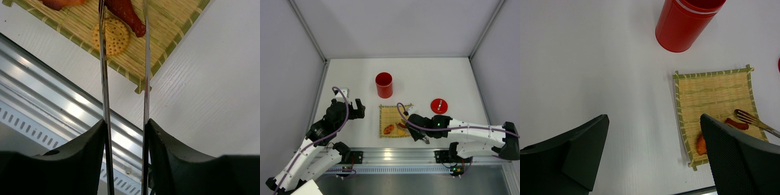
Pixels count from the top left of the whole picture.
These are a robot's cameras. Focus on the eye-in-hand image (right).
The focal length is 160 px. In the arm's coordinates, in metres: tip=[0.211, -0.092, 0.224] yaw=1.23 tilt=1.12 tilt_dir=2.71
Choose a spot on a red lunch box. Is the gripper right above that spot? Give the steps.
Red lunch box: pixel (686, 22)
Going straight down, the gripper lands at: (636, 128)
Offset right in the image ≈ 0.082 m
Offset up in the image ≈ 0.193 m
Image right, in the arm's axes = (cos(yaw), sin(yaw)) = (cos(1.23), sin(1.23)) = (0.334, 0.942)
Image up, in the arm's axes = (-sin(yaw), cos(yaw)) = (-0.942, 0.334)
Move = offset right × image right + offset up × image up = 0.082 × (0.334, 0.942) + 0.193 × (-0.942, 0.334) = (-0.154, 0.142) m
Goal = tip + move = (0.211, -0.092) + (-0.154, 0.142) = (0.057, 0.050) m
Distance to move = √((-0.154)² + 0.142²) = 0.209 m
Lined up (within 0.02 m)? 0.209 ≥ 0.02, so no
